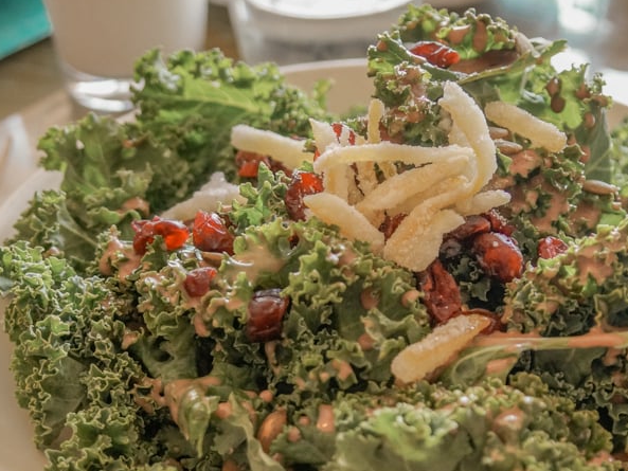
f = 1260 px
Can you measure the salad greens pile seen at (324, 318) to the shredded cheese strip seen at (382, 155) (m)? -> About 0.048m
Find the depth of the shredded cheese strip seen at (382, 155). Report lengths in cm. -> About 33.5cm
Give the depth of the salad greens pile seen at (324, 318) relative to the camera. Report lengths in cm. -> About 32.0cm
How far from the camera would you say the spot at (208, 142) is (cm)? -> About 42.9cm
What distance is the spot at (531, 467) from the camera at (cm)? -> About 28.0cm
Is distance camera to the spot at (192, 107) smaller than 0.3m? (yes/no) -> No
